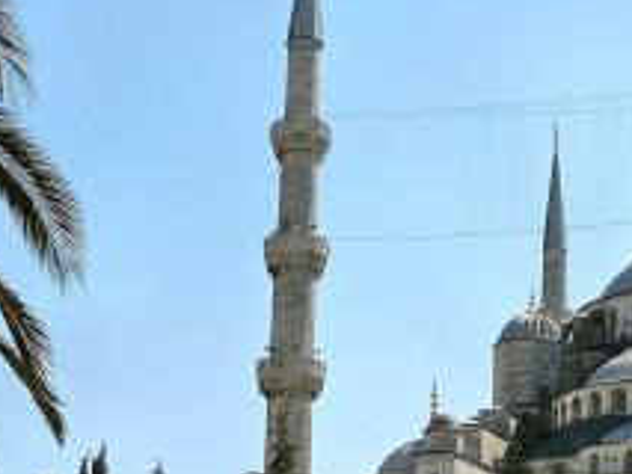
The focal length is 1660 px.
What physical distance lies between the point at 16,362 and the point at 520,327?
4913 centimetres

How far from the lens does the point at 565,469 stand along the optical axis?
49.7 metres

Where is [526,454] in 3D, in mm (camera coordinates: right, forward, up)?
(6913, 54128, -7182)

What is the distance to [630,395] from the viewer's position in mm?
50895

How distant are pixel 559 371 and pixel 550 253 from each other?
8.07m

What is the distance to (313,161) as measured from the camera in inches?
1736

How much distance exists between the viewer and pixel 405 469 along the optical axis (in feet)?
182

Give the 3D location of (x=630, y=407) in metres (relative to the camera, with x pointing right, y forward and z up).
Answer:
(9.74, 50.76, -5.29)

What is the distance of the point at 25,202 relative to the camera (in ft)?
32.8

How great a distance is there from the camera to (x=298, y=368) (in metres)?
42.5

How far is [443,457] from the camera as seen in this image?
162 feet

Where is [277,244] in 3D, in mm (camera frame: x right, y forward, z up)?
(-967, 43344, -202)

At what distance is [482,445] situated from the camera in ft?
171

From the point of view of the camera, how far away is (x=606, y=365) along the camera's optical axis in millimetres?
52811
